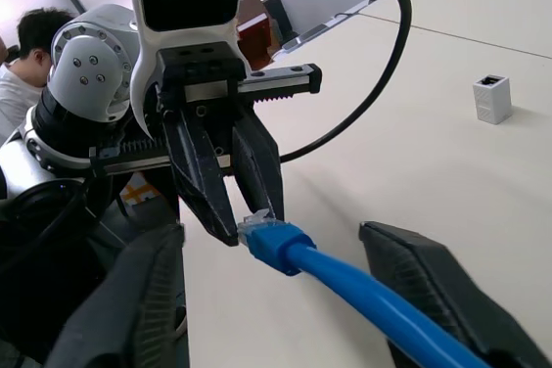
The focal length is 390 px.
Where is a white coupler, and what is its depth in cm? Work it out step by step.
Pixel: (492, 98)
Edges: (490, 74), (494, 123)
Apparent span = √((494 - 490)² + (123 - 74)²) = 49 px
True span ≈ 3.9 cm
Distance from the camera = focal length · true span / apparent span = 390 · 3.9 / 49 = 31.0 cm
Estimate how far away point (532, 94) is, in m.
0.319
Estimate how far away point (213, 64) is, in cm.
16.3
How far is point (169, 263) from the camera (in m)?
0.086
